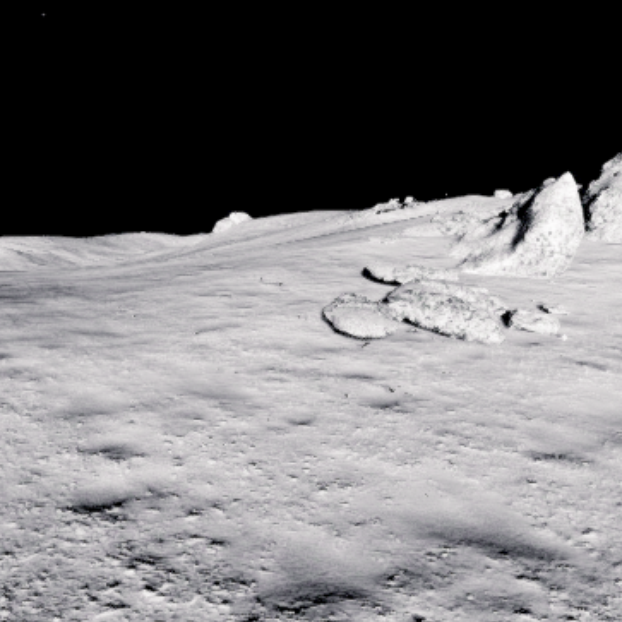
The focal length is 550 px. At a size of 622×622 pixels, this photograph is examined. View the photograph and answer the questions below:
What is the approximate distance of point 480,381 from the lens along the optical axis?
28.3 ft

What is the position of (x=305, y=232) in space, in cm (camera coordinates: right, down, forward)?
(-76, -741, 5601)

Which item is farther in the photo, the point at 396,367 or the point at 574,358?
the point at 574,358

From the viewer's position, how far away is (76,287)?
16.3 m

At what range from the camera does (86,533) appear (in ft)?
13.8

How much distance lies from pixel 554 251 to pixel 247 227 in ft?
198

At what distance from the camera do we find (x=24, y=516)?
14.4 ft

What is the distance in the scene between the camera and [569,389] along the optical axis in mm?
8508

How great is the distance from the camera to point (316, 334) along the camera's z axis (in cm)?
1026

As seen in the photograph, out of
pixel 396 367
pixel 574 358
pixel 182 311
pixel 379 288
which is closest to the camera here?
pixel 396 367

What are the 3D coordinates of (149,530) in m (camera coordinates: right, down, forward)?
(-1.37, 1.86, 4.34)

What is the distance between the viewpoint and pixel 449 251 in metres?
17.3

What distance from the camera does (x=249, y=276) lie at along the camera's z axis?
14.8 meters

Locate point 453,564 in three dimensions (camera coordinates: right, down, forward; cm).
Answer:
(113, 203, 424)

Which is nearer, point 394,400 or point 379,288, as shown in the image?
point 394,400

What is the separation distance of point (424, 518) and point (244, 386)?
3.60m

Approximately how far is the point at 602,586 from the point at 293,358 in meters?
5.71

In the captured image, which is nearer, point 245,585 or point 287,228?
point 245,585

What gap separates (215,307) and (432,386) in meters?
5.61

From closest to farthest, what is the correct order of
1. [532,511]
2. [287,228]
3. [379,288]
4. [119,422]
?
[532,511] → [119,422] → [379,288] → [287,228]

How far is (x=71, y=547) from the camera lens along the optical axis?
4.00 meters

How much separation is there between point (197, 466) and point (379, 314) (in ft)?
18.1

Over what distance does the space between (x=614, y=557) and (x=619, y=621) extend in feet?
2.83
